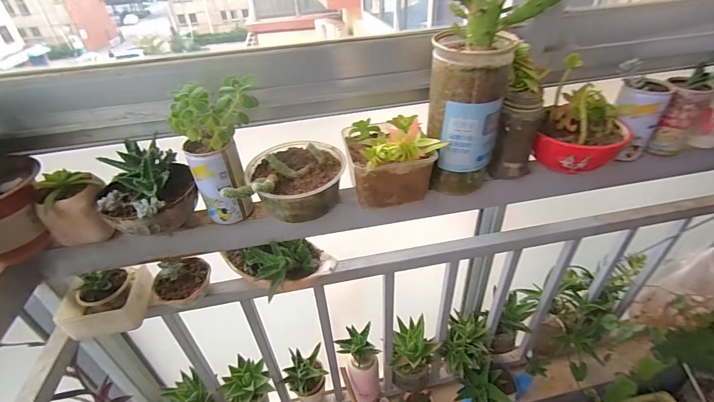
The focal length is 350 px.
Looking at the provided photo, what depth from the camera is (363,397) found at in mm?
871

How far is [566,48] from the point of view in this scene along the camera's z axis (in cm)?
53.4

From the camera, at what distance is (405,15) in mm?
1967

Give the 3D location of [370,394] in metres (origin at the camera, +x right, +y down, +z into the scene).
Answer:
(0.033, 0.488, 0.880)

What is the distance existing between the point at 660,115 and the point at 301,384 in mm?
850

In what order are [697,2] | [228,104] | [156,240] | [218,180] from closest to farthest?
[228,104]
[218,180]
[156,240]
[697,2]

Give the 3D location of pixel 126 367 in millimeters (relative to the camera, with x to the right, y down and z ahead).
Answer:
(-461, 334, 701)

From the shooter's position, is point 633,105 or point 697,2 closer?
point 633,105

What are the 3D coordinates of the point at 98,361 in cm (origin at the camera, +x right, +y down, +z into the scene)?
(-47.2, 29.3, 63.8)

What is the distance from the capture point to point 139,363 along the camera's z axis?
2.434 ft

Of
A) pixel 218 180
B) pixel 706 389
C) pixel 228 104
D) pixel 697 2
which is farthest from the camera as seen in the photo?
pixel 706 389

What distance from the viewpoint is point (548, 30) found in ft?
1.65

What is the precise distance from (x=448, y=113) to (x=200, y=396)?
2.636 ft

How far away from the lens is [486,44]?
429mm

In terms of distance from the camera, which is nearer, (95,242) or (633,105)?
(95,242)

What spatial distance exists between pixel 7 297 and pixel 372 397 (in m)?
0.76

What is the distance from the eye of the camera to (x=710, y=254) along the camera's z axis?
0.80 meters

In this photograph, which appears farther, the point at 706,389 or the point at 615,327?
the point at 706,389

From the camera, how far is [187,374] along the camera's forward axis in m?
0.81

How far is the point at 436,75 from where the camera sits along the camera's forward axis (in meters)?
0.45

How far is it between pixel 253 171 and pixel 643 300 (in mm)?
1036

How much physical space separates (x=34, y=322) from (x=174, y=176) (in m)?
0.36

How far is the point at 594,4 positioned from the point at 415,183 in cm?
131.0
